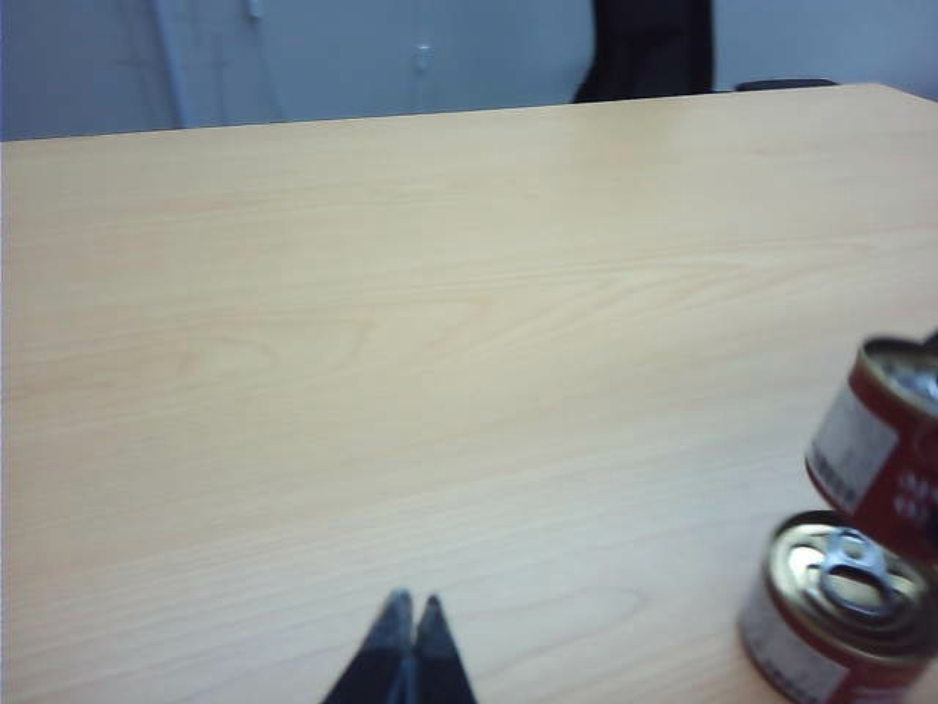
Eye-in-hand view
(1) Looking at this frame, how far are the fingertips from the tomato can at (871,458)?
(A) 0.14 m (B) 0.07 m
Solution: (A) 0.14 m
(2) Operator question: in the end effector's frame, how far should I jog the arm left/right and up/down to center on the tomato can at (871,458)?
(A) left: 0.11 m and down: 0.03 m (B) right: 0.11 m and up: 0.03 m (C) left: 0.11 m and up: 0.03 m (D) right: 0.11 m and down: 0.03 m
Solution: (D) right: 0.11 m and down: 0.03 m
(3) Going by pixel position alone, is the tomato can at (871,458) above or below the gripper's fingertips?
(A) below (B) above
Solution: (B) above
